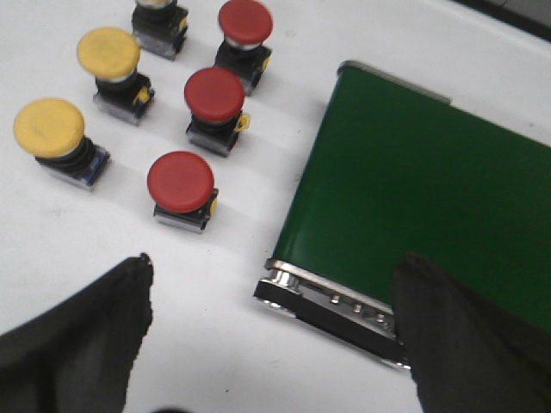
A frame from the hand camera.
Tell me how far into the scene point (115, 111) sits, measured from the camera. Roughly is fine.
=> 13 inches
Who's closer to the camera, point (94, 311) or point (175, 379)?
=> point (94, 311)
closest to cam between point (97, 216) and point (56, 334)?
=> point (56, 334)
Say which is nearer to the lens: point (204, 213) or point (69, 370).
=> point (69, 370)
